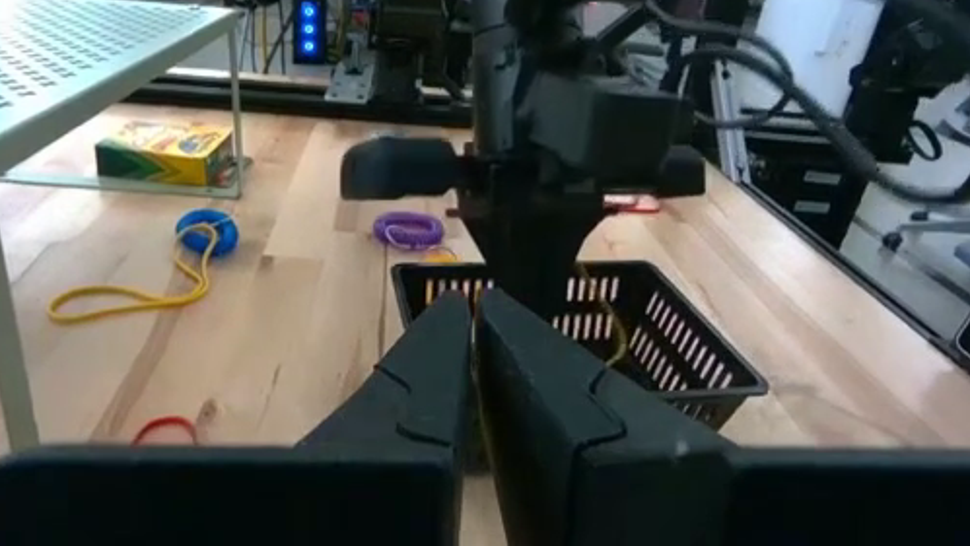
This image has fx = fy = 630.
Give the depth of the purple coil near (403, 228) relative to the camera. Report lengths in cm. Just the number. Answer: 49.8
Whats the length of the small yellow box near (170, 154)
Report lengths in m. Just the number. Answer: 0.114
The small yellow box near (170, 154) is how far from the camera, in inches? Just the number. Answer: 21.2
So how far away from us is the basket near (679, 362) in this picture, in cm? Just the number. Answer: 32.9
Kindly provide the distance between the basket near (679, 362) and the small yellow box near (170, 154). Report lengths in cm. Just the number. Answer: 42.6
